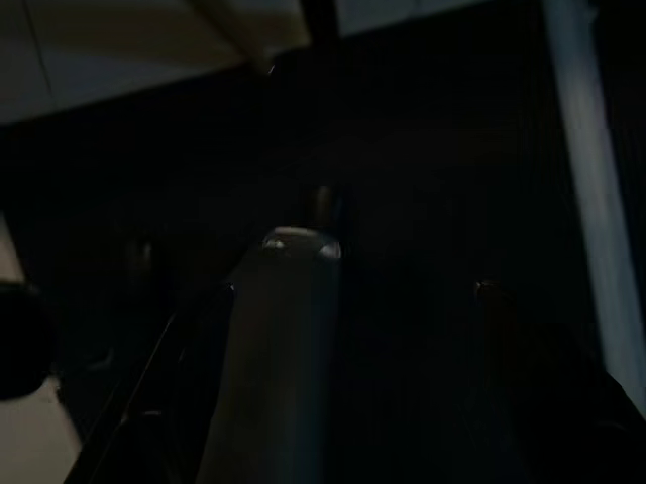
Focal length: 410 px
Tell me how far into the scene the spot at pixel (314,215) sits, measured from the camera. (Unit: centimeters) Roughly 61.7 cm.
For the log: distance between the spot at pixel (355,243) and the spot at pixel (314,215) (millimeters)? Around 77 mm, point to point.
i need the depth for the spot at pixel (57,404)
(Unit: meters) 0.705 m from the camera.
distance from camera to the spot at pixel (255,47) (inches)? The spot at pixel (255,47) sits about 21.1 in away.
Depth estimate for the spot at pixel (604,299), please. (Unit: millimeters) Estimated at 608 mm.
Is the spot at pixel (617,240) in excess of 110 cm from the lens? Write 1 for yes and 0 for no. 0
